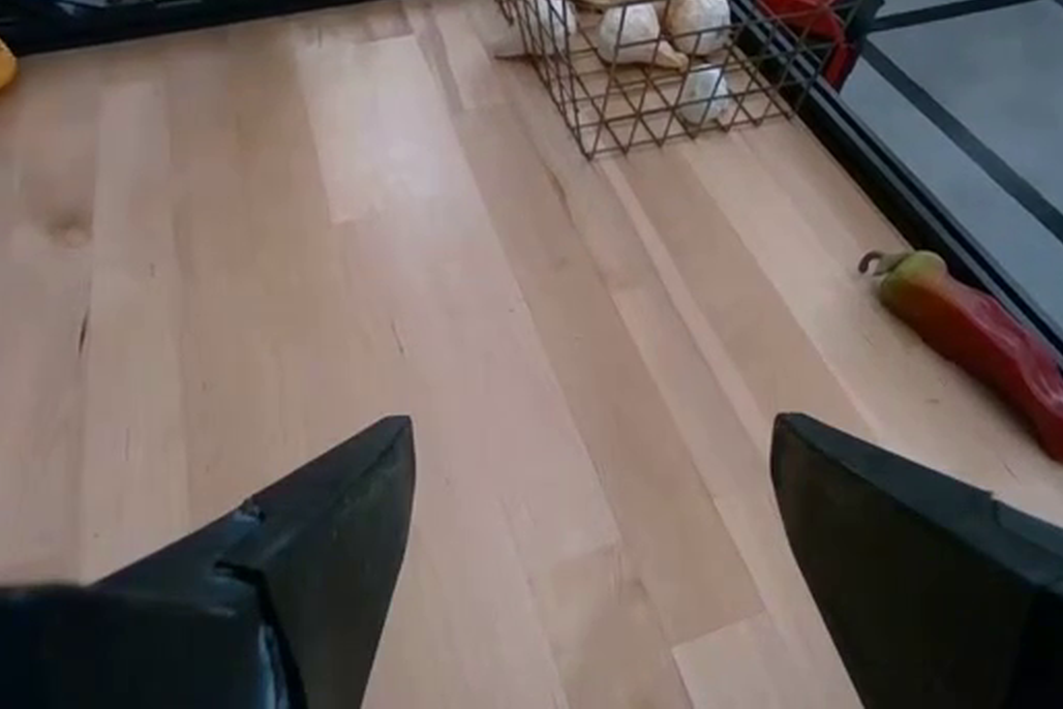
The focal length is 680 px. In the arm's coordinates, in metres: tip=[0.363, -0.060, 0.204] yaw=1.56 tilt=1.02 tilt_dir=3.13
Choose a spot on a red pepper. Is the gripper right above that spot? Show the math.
Red pepper: pixel (960, 319)
Spot straight below the gripper: (551, 690)
Gap right in the image ≈ 0.215 m
Gap up in the image ≈ 0.167 m
Image right, in the arm's axes = (cos(yaw), sin(yaw)) = (cos(1.56), sin(1.56)) = (0.011, 1.000)
Image up, in the arm's axes = (-sin(yaw), cos(yaw)) = (-1.000, 0.011)
Move = gap right × image right + gap up × image up = 0.215 × (0.011, 1.000) + 0.167 × (-1.000, 0.011) = (-0.165, 0.217) m
Goal = tip + move = (0.363, -0.060) + (-0.165, 0.217) = (0.198, 0.157) m
Distance to move = √((-0.165)² + 0.217²) = 0.273 m
Lined up (within 0.02 m)? 0.273 ≥ 0.02, so no
